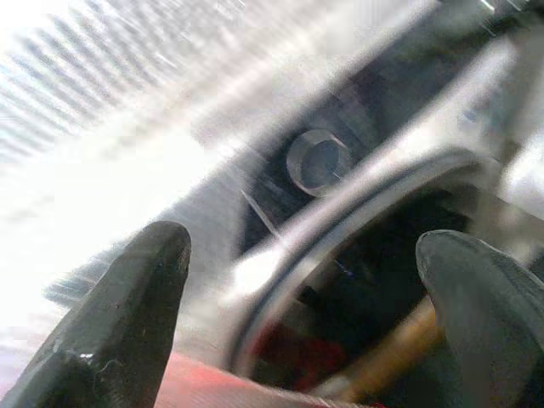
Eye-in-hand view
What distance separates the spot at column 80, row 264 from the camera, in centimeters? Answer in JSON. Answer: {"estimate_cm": 20.2}
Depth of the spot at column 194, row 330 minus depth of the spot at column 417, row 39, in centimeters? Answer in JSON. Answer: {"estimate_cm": 4.8}
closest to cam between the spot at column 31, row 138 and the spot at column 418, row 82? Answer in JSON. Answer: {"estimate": "spot at column 31, row 138"}
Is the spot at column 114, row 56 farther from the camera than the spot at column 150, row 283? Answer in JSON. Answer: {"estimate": true}
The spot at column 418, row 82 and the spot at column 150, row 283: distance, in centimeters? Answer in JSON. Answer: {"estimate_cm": 27.6}
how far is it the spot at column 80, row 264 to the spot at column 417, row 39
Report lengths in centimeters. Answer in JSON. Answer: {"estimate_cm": 27.3}
